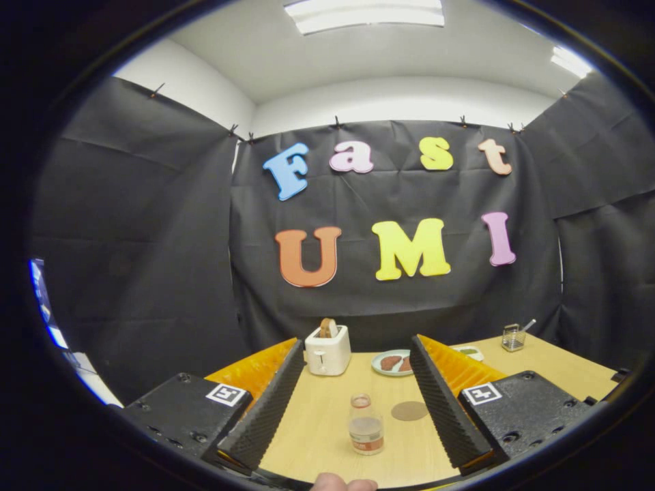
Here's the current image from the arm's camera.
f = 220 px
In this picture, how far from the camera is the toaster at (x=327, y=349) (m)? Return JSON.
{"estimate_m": 0.655}
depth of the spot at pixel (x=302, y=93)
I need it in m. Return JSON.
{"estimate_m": 1.564}
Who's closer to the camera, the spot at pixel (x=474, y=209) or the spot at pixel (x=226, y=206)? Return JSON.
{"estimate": "spot at pixel (x=474, y=209)"}
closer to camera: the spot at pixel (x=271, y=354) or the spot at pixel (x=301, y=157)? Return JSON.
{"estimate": "spot at pixel (x=271, y=354)"}
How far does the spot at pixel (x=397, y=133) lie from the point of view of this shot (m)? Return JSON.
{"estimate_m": 1.059}
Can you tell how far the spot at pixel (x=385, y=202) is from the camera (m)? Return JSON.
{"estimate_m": 1.009}
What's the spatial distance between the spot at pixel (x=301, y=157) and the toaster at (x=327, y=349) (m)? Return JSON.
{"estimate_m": 1.091}
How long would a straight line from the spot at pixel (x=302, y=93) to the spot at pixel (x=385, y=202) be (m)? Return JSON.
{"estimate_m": 1.605}
